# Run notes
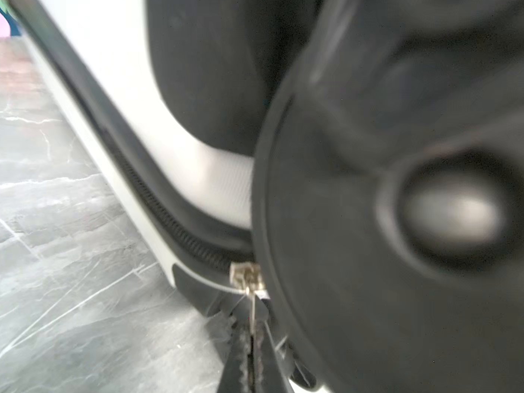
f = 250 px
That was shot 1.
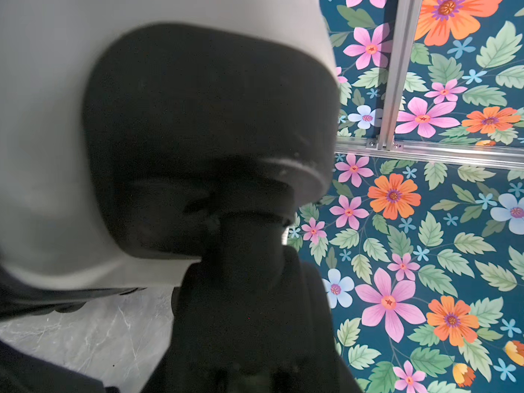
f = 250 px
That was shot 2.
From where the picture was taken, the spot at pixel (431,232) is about 57.9 centimeters away.
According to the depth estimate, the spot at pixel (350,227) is 64.6 centimeters from the camera.
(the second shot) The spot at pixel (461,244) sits 55.3 centimeters from the camera.
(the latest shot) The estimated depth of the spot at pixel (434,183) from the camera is 60.4 centimeters.
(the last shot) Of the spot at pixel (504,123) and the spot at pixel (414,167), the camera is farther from the spot at pixel (414,167).
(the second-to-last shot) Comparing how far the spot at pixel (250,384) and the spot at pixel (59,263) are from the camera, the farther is the spot at pixel (59,263).
